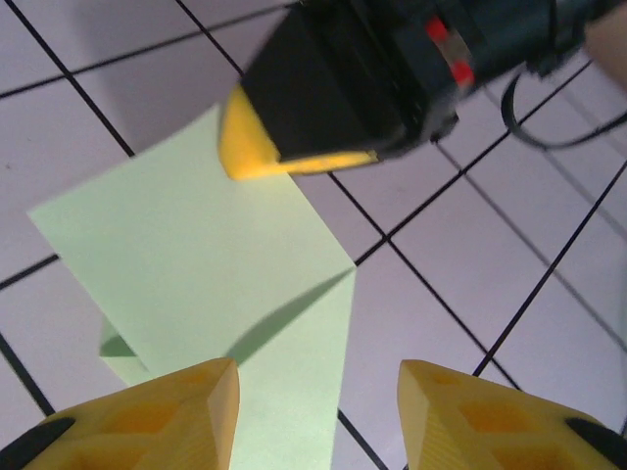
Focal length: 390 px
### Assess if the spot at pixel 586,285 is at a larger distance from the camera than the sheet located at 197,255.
yes

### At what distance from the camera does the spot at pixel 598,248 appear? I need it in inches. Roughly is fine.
13 in

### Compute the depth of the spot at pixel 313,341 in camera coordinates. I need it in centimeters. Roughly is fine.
17 cm

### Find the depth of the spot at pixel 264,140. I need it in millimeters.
146 mm

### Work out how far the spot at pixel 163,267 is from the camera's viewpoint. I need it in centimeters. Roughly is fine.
16 cm

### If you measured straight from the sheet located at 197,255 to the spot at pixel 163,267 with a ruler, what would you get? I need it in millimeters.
15 mm

